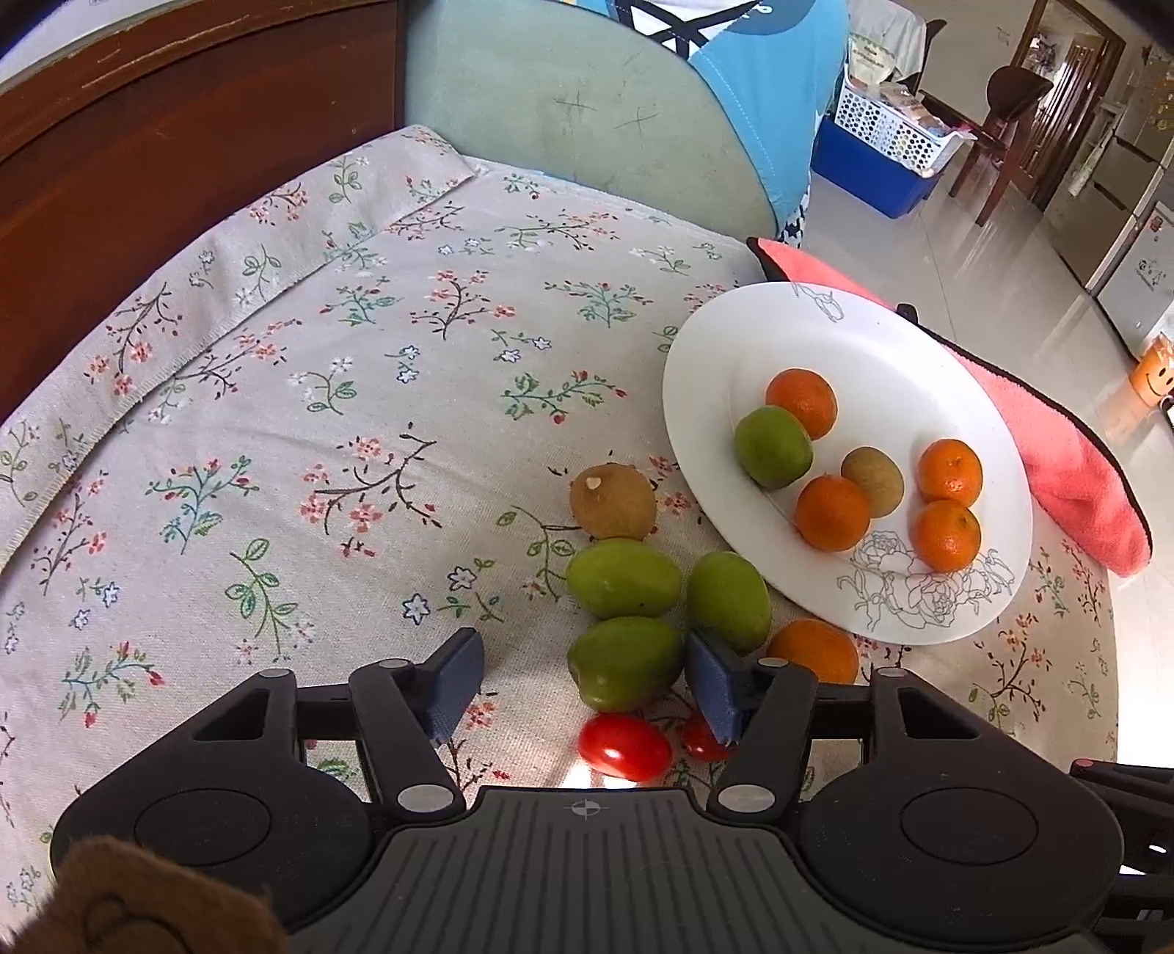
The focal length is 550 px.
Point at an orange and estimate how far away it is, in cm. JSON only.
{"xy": [797, 389], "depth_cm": 21.8}
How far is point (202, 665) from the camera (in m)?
0.147
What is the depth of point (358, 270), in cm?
27.3
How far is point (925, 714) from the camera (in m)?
0.074
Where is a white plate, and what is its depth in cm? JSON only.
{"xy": [902, 395], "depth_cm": 26.1}
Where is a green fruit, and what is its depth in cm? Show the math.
Pixel: (625, 660)
Endpoints: (614, 618), (641, 705)
Apparent size = √((641 − 614)² + (705 − 618)²) = 91 px
True size ≈ 2.7 cm
Distance = focal length × true size / apparent size = 550 × 2.7 / 91 = 16.3 cm
